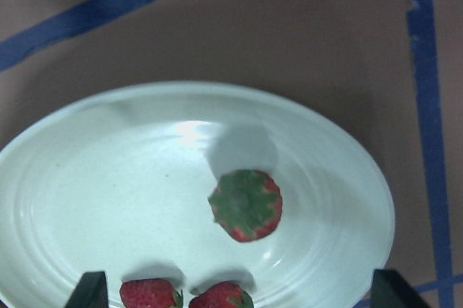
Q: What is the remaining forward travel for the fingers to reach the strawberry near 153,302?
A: About 6.7 cm
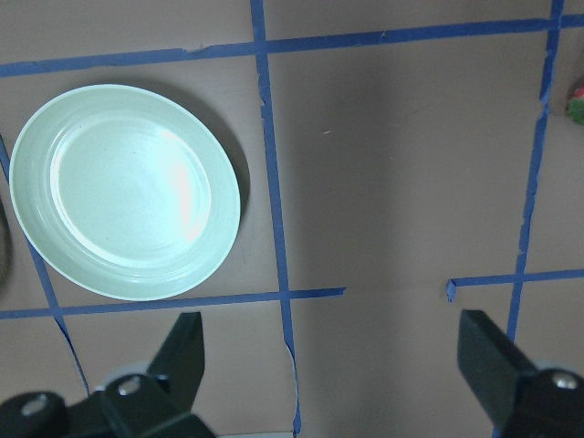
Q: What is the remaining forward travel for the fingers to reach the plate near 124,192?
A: About 22.9 cm
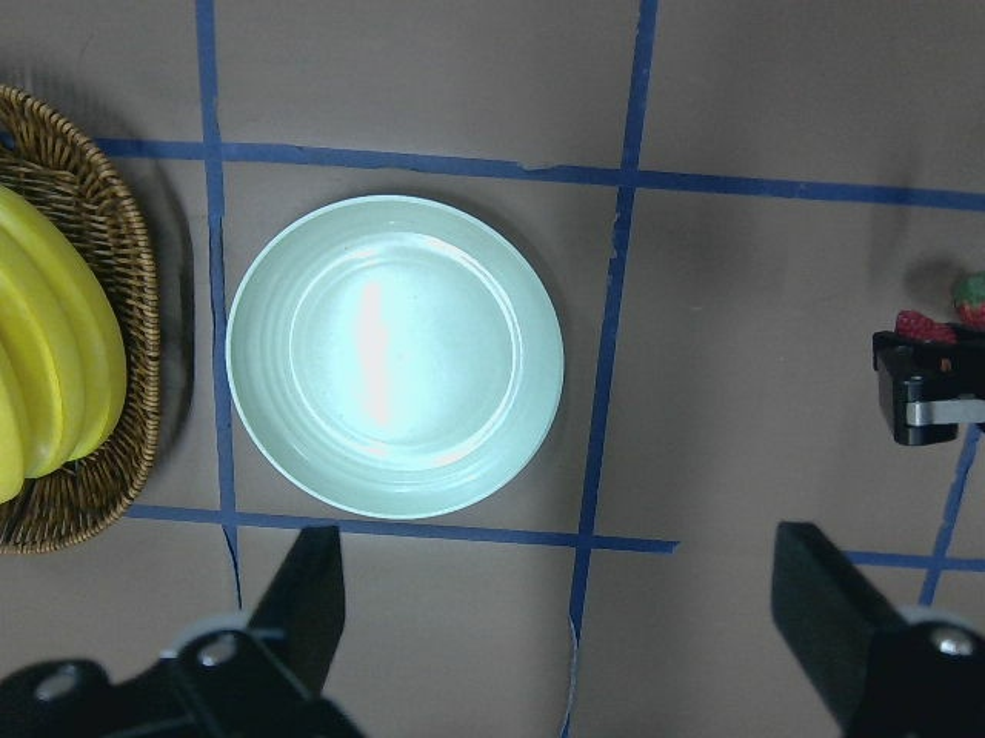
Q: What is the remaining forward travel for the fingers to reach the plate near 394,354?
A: About 27.9 cm
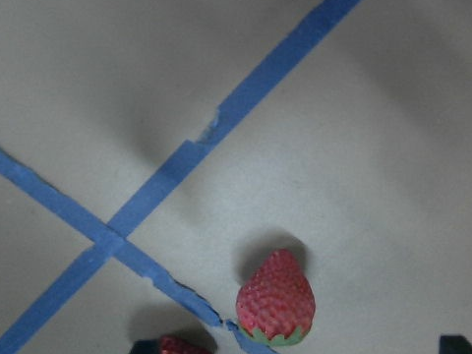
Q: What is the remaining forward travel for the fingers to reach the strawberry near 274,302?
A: About 1.2 cm
